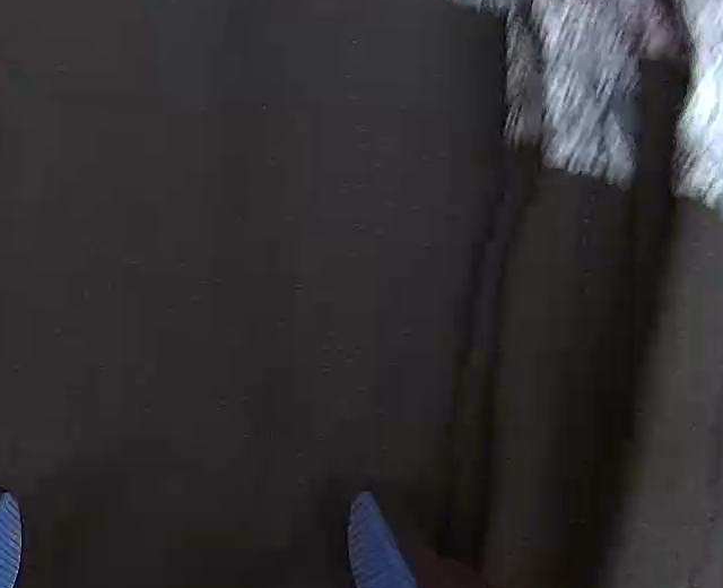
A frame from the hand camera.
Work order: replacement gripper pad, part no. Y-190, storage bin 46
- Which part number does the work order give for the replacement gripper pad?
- The part number is Y-190.
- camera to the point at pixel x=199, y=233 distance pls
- 161 millimetres
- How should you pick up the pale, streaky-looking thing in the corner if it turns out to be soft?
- Pinch it gently and lift slowly.
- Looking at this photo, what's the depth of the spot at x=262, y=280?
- 155 millimetres
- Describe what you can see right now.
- Most of my view is a plain, dark grey surface, with darker bands running down the right side. Something pale and shaggy or streaky-looking shows in the top right corner, and the tips of my gripper are at the bottom.
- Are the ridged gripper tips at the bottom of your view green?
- No, they're blue.
